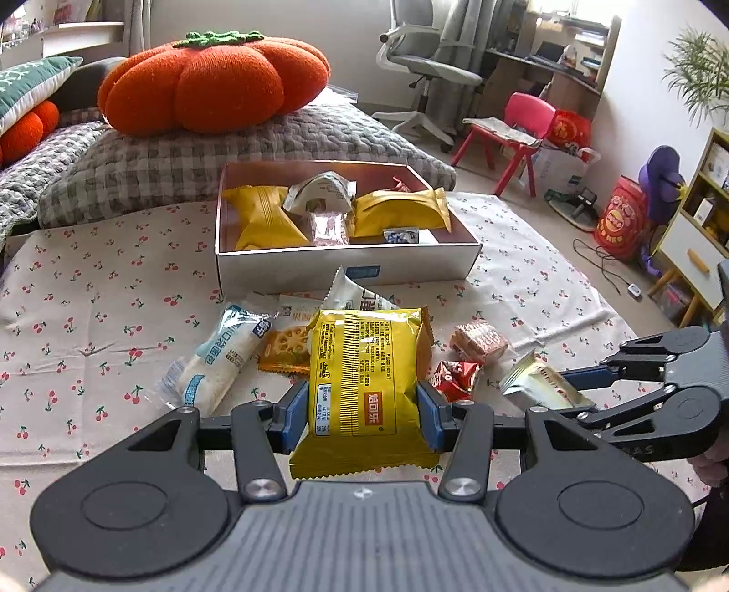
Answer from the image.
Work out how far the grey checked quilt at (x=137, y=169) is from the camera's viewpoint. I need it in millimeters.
333 mm
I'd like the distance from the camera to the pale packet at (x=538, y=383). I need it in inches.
9.2 in
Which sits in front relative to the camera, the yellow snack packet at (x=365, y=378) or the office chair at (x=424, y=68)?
the yellow snack packet
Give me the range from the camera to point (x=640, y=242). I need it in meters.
1.165 m
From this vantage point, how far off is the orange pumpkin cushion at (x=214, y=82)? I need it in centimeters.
30.9 cm
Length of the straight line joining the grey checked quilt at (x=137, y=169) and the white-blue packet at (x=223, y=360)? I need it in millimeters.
308 mm
